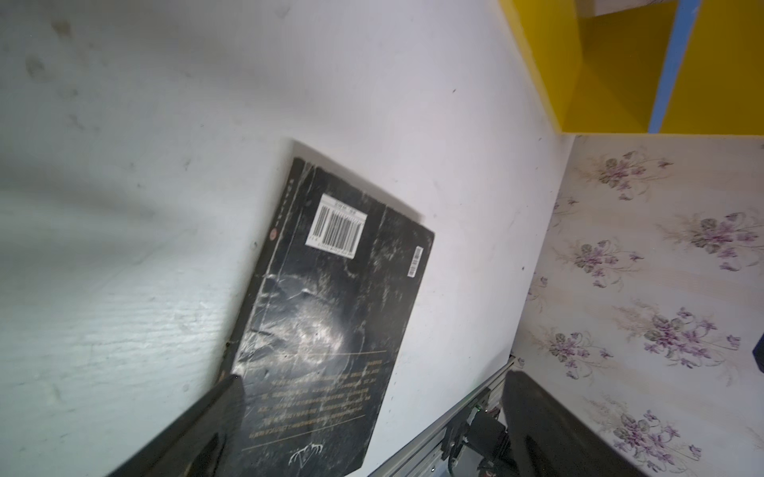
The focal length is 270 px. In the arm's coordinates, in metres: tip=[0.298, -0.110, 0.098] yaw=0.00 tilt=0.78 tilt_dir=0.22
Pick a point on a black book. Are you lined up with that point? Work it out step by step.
Black book: pixel (314, 345)
Where the gripper would land, going straight down: (274, 300)
Error right in the image ≈ 0.021 m
Error up in the image ≈ -0.039 m
Image right, in the arm's axes = (cos(yaw), sin(yaw)) = (cos(0.00), sin(0.00)) = (1.000, 0.000)
Image up, in the arm's axes = (-sin(yaw), cos(yaw)) = (0.000, 1.000)
Move = error right × image right + error up × image up = 0.021 × (1.000, 0.000) + (-0.039) × (0.000, 1.000) = (0.021, -0.039) m
Goal = tip + move = (0.298, -0.110) + (0.021, -0.039) = (0.319, -0.149) m
Distance to move = √(0.021² + (-0.039)²) = 0.044 m
Lined up (within 0.02 m)? 0.044 ≥ 0.02, so no
